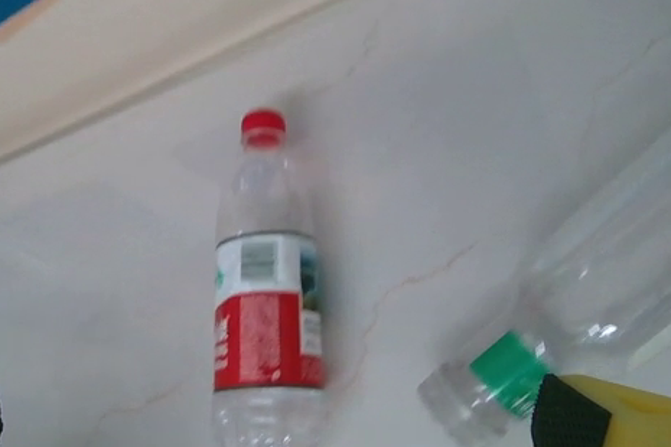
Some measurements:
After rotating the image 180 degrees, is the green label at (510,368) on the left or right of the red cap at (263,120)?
left
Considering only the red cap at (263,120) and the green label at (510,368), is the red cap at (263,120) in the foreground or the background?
the background
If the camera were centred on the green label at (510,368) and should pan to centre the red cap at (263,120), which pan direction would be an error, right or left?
right
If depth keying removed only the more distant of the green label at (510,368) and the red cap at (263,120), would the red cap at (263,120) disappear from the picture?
yes
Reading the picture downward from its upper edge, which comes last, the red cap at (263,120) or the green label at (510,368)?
the green label
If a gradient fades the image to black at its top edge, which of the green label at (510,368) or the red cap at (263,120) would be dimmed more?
the red cap
